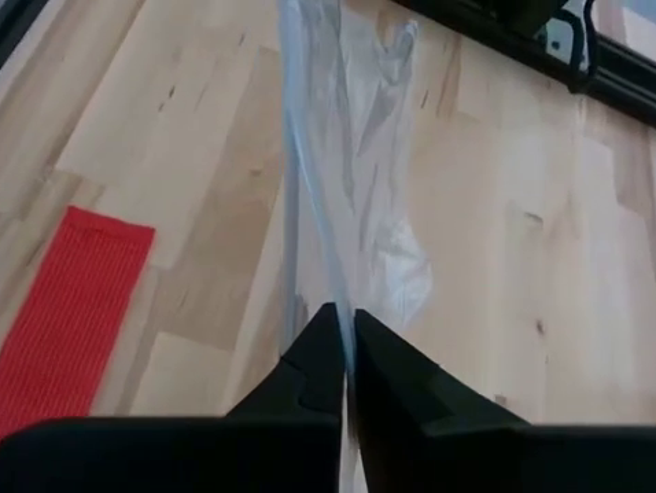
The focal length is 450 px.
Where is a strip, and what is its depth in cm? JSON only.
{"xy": [43, 382], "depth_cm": 21.9}
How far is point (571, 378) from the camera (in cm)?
32.3
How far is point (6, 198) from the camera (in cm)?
24.4
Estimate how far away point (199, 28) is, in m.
0.327
